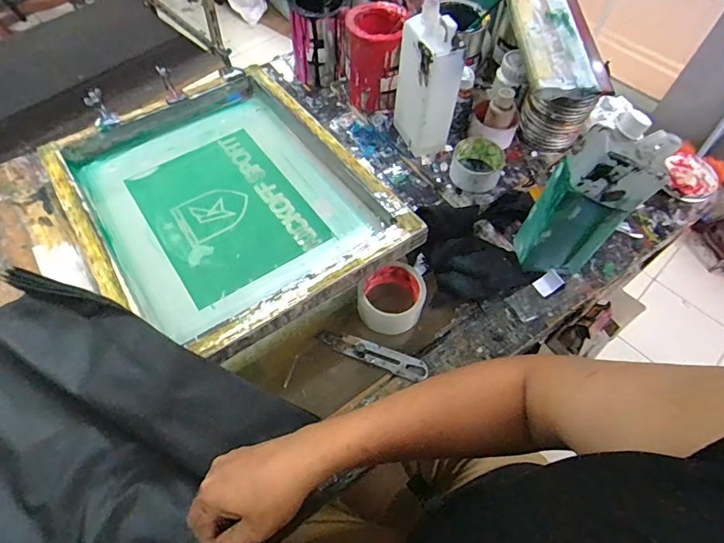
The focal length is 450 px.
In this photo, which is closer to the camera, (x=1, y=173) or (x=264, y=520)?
(x=264, y=520)

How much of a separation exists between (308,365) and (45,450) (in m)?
0.32

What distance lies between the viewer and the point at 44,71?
167.8 centimetres

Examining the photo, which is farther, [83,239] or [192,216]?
[192,216]

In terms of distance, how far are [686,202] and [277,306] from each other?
708 millimetres

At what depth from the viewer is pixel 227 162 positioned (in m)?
0.75

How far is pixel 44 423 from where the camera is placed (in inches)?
20.97

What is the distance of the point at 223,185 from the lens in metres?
0.72

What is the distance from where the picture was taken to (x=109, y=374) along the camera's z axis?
495 mm

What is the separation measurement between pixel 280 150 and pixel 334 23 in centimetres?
25.3

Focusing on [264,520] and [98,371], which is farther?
[98,371]

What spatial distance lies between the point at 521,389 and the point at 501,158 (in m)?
0.46

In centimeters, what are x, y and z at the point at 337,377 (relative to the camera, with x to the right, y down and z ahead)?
(-3.2, 14.1, 59.5)

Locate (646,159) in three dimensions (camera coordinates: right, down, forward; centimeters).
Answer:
(31.8, -12.5, 50.0)

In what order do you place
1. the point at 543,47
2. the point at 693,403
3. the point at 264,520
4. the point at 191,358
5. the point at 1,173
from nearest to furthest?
the point at 693,403
the point at 264,520
the point at 191,358
the point at 543,47
the point at 1,173

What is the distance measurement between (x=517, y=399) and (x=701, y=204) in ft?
2.00

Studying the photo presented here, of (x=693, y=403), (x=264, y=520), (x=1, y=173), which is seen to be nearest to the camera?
(x=693, y=403)

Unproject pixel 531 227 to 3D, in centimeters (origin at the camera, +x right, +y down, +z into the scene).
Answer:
(23.7, -6.1, 62.6)

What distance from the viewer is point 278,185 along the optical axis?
71.9 cm

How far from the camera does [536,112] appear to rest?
2.413 feet

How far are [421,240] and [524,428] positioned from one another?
30.0cm

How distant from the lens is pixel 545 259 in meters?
0.65

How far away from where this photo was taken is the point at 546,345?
2.360 feet
